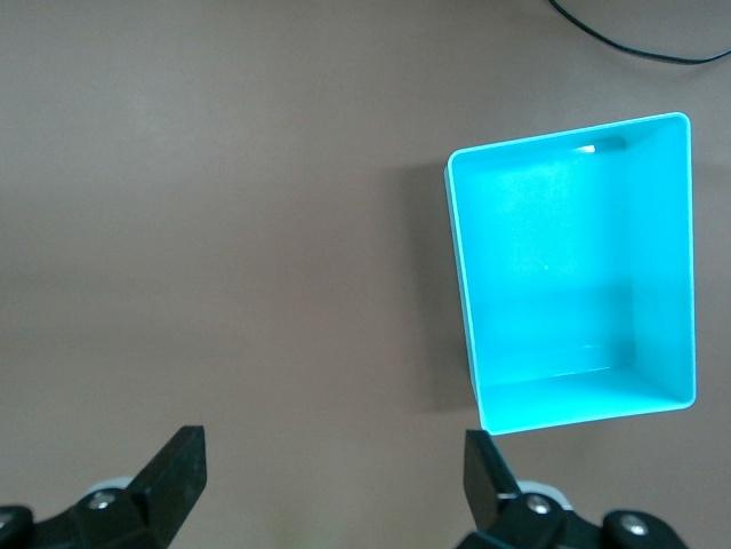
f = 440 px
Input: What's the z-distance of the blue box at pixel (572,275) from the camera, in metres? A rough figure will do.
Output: 0.57 metres
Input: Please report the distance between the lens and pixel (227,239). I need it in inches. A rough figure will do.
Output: 22 inches
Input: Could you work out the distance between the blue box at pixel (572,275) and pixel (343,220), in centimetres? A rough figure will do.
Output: 30 centimetres
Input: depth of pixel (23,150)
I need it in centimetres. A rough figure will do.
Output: 55 centimetres
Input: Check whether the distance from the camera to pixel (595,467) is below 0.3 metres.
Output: no
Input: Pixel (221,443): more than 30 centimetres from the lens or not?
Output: yes
